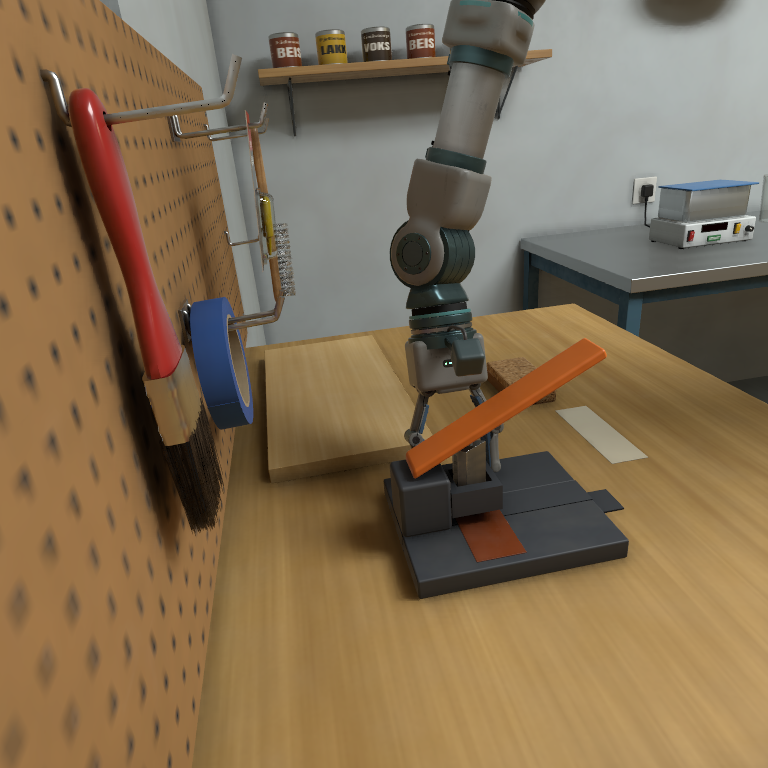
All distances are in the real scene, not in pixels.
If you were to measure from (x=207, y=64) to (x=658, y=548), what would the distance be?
1.343 m

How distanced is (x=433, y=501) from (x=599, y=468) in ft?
0.764

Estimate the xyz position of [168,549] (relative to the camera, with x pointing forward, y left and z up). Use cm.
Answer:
(32.4, 12.4, -9.6)

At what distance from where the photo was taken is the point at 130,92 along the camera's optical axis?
15.64 inches

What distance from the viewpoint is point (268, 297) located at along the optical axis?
1858 mm

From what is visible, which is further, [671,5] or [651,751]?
[671,5]

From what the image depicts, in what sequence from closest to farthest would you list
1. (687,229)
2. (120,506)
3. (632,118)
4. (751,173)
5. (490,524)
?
1. (120,506)
2. (490,524)
3. (687,229)
4. (632,118)
5. (751,173)

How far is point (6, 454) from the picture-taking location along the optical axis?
0.558 ft

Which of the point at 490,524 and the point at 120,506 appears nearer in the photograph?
the point at 120,506

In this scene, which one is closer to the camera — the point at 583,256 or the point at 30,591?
the point at 30,591

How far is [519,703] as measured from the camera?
0.380 metres

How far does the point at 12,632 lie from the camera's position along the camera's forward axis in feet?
0.523

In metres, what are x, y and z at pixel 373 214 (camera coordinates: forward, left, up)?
(1.817, 0.034, 0.548)

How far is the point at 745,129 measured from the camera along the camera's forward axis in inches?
76.15

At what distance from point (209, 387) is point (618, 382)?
61.8 cm

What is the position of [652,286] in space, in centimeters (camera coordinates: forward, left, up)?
(135.5, -64.7, 23.5)

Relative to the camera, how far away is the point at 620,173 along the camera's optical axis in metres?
1.914

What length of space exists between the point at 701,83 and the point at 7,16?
218.8cm

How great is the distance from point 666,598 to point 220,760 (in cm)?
35.1

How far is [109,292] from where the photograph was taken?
288 millimetres

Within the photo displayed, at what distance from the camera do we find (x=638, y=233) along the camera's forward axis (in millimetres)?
1846

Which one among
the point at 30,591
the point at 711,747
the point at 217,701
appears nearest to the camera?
the point at 30,591

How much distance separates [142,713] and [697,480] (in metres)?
0.558
